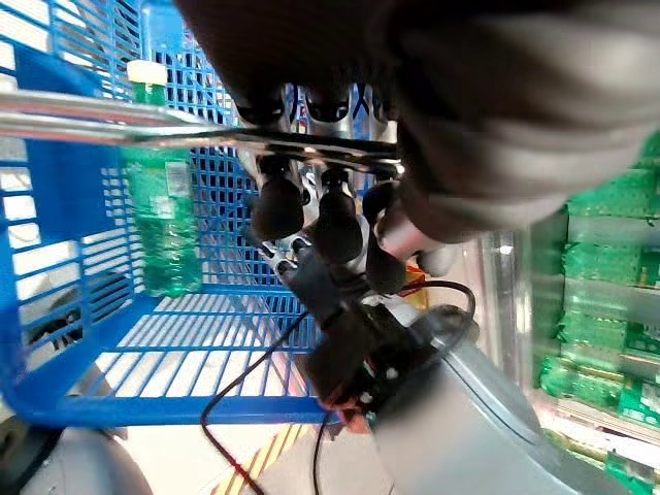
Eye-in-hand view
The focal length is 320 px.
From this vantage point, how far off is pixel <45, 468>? Approximately 225 mm.
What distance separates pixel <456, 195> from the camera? Close to 68 mm.
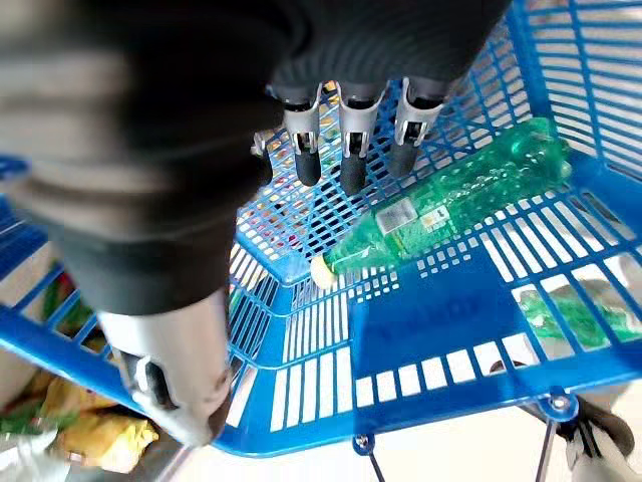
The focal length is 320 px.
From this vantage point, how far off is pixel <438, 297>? Approximately 262 mm.
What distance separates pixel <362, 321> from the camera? Close to 287 mm.
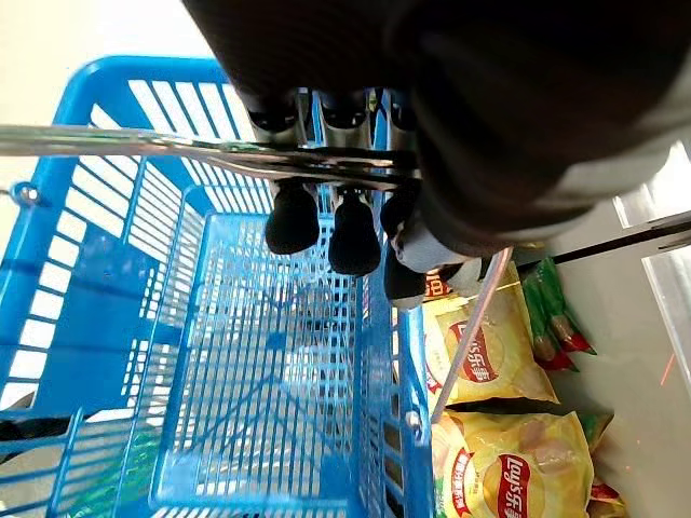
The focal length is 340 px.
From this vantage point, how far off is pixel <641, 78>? Approximately 41 mm.
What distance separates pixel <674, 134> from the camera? Close to 48 mm.
